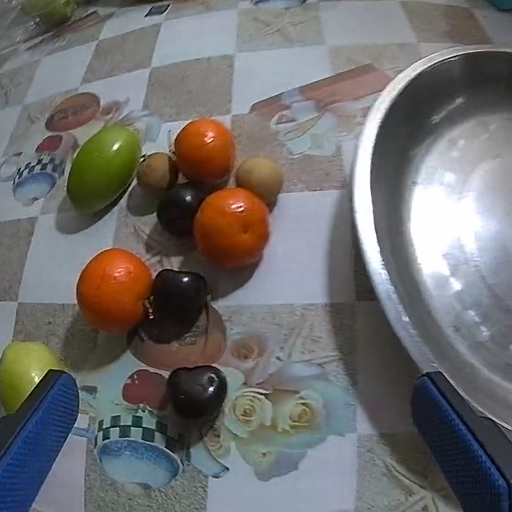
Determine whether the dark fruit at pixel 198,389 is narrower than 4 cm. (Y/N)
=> Y
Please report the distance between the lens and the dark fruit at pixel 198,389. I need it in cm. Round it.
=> 16
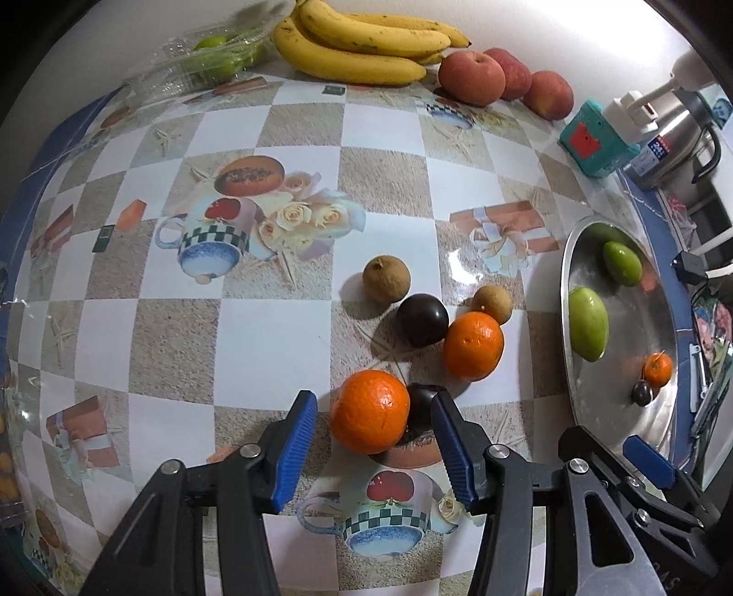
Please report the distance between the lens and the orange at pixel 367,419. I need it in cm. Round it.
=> 11
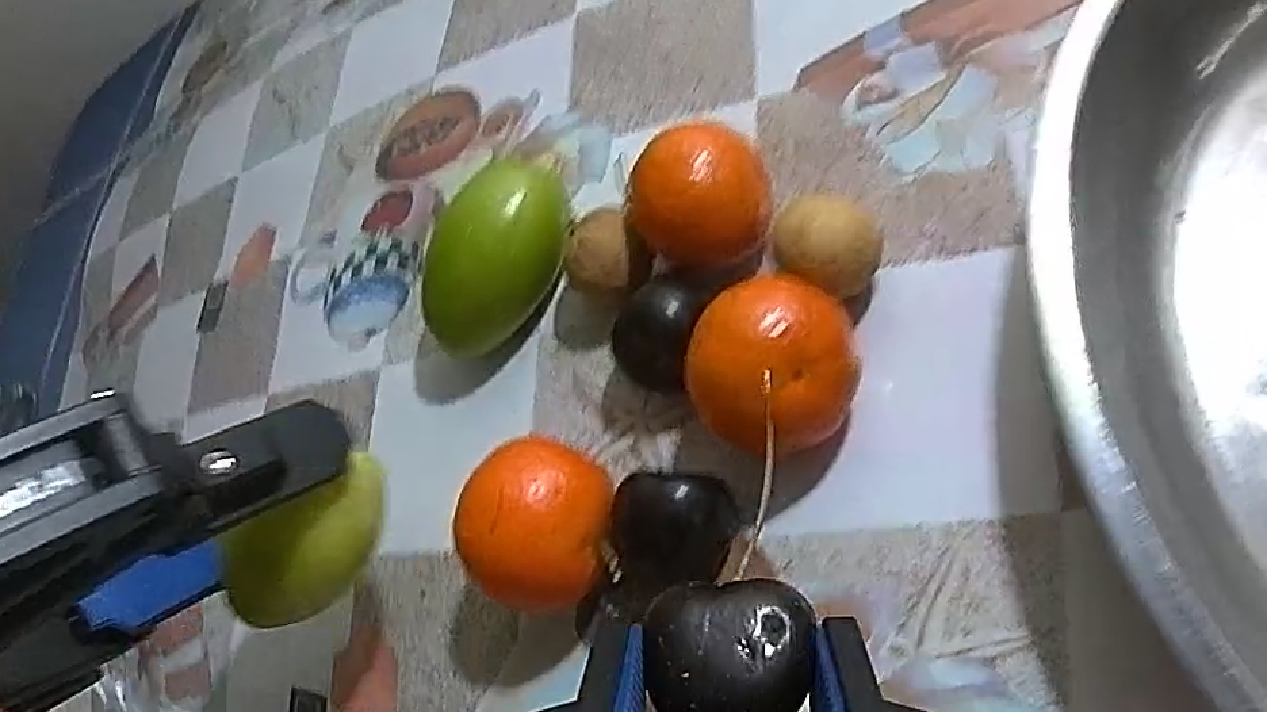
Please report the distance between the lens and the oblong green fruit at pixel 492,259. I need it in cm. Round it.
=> 21
